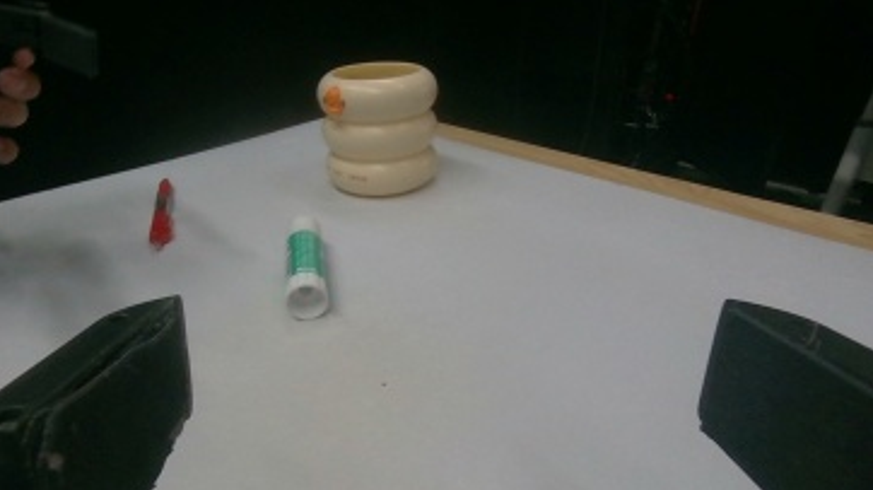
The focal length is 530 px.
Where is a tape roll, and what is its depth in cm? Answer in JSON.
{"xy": [370, 90], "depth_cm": 41.4}
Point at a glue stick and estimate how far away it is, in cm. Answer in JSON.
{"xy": [307, 269], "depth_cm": 31.7}
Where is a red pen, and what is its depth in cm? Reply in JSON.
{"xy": [162, 230], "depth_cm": 41.8}
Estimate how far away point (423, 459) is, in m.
0.223
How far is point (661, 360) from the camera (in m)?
0.268
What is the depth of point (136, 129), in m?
0.752
